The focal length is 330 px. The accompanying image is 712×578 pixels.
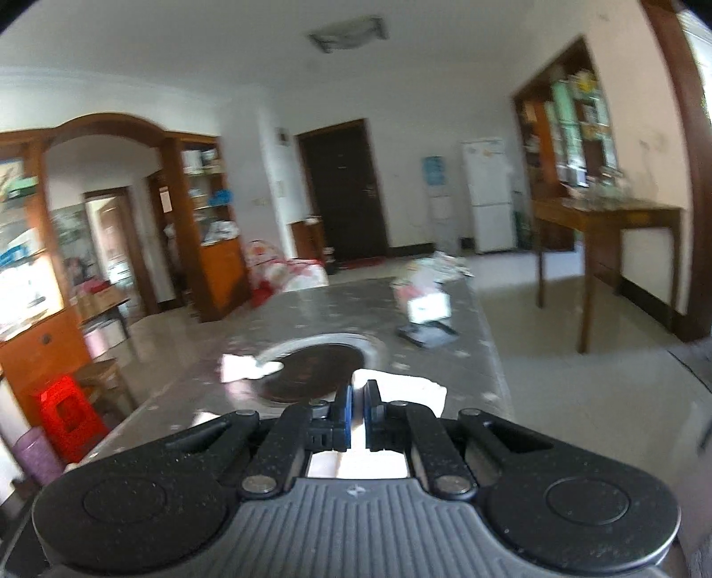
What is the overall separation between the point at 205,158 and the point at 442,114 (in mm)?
3052

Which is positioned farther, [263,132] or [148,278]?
[148,278]

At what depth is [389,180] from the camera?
13.962 feet

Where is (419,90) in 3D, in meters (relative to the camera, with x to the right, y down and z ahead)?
(0.851, -2.897, 3.678)

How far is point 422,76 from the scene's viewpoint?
11.774ft

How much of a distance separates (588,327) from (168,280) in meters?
4.929

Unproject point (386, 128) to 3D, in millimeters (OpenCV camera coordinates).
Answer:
(409, -2416, 3981)

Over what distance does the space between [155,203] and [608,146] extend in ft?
17.811

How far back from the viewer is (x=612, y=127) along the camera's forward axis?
62.33 inches

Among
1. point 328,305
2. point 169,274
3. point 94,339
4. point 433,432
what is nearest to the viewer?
point 433,432

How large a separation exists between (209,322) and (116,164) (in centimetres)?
303.8

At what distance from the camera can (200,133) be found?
10.439 ft

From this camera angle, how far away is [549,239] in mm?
3371

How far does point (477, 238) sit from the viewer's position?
150.91 inches

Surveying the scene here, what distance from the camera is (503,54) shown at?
3.072 m

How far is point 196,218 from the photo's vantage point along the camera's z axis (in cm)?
320.3

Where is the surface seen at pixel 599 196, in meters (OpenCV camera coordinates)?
(1.513, -0.690, 1.560)

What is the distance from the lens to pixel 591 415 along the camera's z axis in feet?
3.552

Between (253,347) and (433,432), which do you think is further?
(253,347)

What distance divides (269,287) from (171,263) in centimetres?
179.4

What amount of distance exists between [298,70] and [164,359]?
357.7 cm

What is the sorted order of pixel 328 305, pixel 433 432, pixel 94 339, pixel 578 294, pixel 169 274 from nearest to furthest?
pixel 433 432 → pixel 328 305 → pixel 578 294 → pixel 94 339 → pixel 169 274
